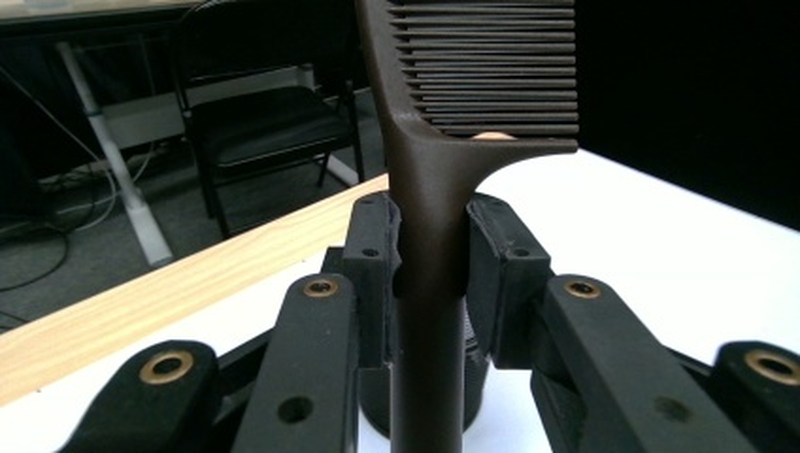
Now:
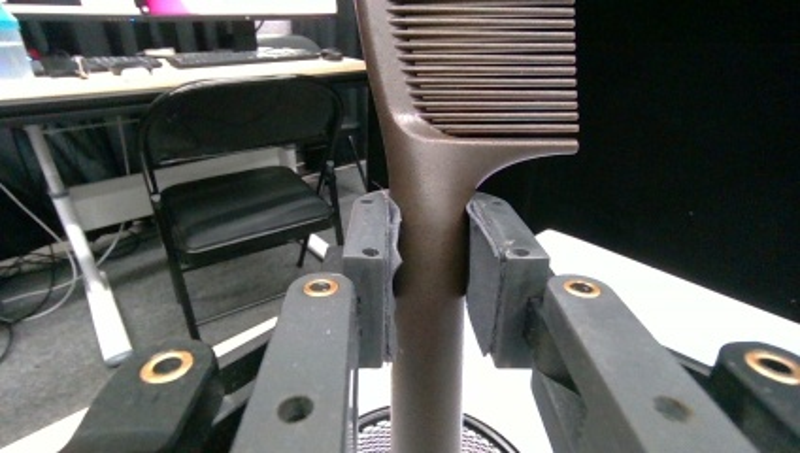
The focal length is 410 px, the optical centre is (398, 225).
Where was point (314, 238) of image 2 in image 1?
[332, 159]
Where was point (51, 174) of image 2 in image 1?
[85, 93]
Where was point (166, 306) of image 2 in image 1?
[199, 221]
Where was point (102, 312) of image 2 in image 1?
[143, 224]
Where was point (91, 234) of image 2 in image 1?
[126, 153]
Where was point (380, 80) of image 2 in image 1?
moved
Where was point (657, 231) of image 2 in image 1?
[663, 151]
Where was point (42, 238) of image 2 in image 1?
[81, 157]
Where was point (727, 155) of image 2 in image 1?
[739, 74]
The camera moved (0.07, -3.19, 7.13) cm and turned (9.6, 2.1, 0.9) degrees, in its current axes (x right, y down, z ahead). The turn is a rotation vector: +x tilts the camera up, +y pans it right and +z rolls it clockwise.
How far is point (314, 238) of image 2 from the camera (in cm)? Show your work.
Same point in image 1: (332, 159)
Lens distortion: small
Corrected for the turn = (332, 159) rotated by (-9.6, -2.1, -0.9) degrees = (317, 229)
Disparity in y = 229 − 238 = -9 px, too small to triangulate
Depth by eye ≈ 164.7 cm
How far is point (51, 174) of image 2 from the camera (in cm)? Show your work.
Same point in image 1: (85, 93)
Lens distortion: small
Corrected for the turn = (85, 93) rotated by (-9.6, -2.1, -0.9) degrees = (72, 168)
Disparity in x = 72 − 51 = 21 px
Pixels from centre = 72 − 398 = -326 px
Depth = (focal length × move right − pixels from centre × move ahead) ÷ disparity = (410 × 0.07 − (-326) × 7.13) ÷ 21 = (28.7 − (-2324.38)) ÷ 21 = 2353.08 ÷ 21 = 112.1 cm
